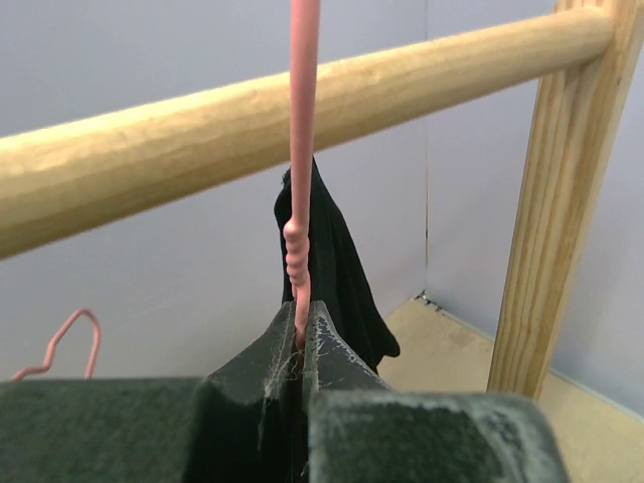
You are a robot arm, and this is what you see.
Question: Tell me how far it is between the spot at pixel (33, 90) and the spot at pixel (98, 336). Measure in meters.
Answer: Somewhere around 0.27 meters.

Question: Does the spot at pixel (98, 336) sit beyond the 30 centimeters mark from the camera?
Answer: yes

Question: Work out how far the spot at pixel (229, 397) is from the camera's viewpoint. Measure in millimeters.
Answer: The spot at pixel (229, 397) sits about 40 millimeters away.

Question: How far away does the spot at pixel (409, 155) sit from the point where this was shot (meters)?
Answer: Maybe 0.72 meters.

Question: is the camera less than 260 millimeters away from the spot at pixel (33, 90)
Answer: no

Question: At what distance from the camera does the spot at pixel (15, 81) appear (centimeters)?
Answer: Estimated at 34 centimeters.

